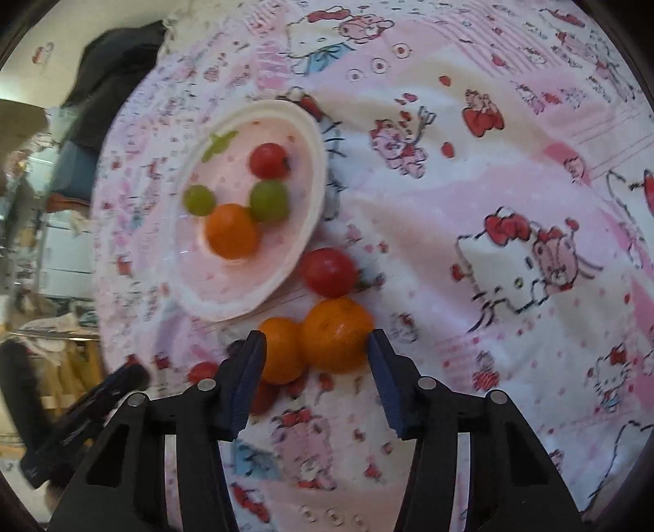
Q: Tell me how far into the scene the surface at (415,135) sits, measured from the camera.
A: About 13.6 cm.
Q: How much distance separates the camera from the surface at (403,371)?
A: 8.5 cm from the camera.
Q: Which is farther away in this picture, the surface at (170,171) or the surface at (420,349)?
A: The surface at (170,171), I'd say.
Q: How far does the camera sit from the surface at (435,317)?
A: Depth: 11.7 cm.
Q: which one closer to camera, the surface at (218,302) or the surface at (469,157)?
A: Closer: the surface at (469,157)
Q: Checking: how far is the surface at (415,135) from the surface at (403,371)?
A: It comes to 13.9 cm.
